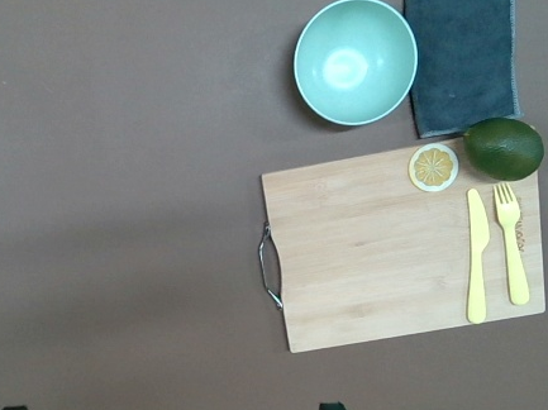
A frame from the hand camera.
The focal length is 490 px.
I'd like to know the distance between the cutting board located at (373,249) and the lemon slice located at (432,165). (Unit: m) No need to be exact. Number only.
0.12
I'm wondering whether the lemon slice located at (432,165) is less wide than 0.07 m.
yes
